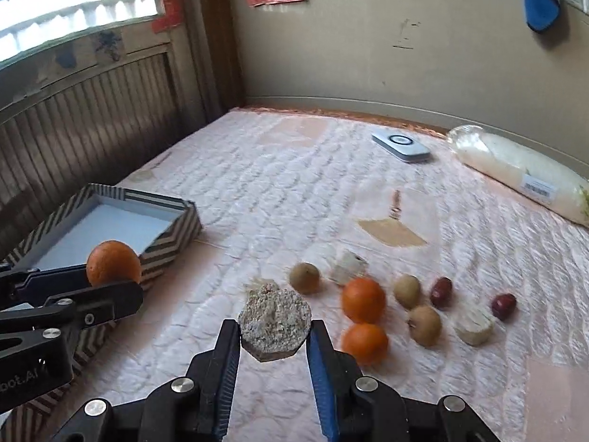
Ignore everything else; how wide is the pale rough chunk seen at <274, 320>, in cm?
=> 2.8 cm
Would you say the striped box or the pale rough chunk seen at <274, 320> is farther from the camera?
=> The striped box
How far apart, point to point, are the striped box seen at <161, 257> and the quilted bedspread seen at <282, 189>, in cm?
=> 17.3 cm
